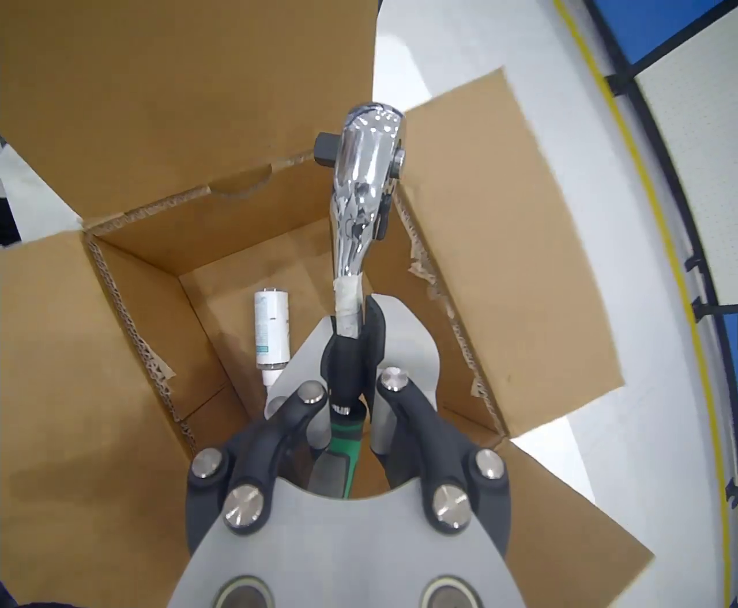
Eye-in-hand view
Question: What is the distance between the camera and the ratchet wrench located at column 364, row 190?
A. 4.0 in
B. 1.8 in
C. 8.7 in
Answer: A.

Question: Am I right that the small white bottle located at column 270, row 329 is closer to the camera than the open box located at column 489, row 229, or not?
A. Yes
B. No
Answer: B.

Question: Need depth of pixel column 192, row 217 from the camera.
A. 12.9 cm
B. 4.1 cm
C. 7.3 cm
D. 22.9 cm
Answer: D.

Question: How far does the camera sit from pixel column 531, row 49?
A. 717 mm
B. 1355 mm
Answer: B.

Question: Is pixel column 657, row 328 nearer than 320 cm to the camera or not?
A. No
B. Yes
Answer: B.

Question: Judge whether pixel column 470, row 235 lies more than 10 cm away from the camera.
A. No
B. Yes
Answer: B.

